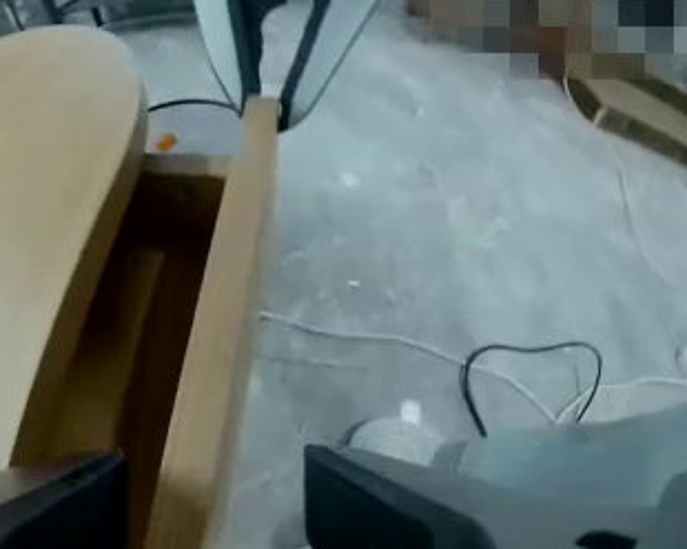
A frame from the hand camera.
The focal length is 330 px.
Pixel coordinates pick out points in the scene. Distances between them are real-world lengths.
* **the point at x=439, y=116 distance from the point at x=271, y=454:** 36.6 in.
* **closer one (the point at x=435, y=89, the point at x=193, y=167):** The point at x=193, y=167.
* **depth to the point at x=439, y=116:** 36.9 in.
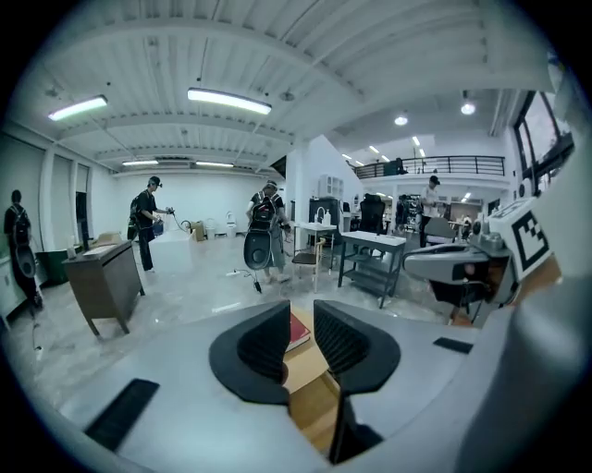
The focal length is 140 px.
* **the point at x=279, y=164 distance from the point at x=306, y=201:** 89.3 in.
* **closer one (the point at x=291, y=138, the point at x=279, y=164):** The point at x=291, y=138.
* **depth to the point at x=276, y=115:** 84.6 in.
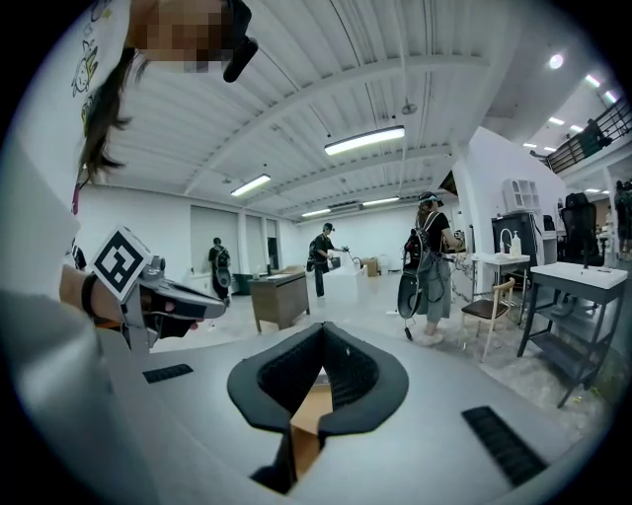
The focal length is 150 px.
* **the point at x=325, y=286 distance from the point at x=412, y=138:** 131.1 in.
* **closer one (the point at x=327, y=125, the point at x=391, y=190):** The point at x=327, y=125.
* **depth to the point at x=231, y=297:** 142.8 in.
